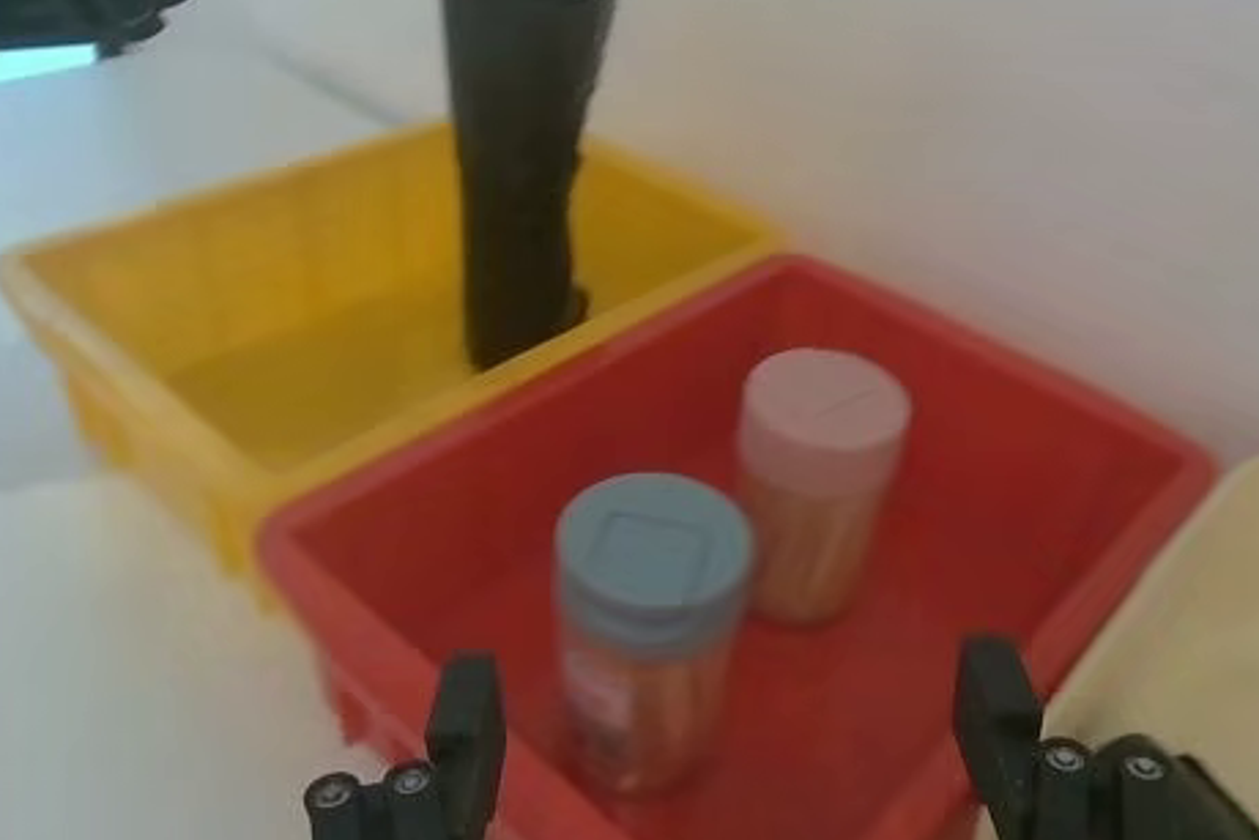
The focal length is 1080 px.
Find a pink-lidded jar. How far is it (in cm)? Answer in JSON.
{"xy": [825, 411], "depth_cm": 31.7}
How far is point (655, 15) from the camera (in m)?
0.466
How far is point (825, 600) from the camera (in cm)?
35.2
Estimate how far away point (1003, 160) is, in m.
0.387
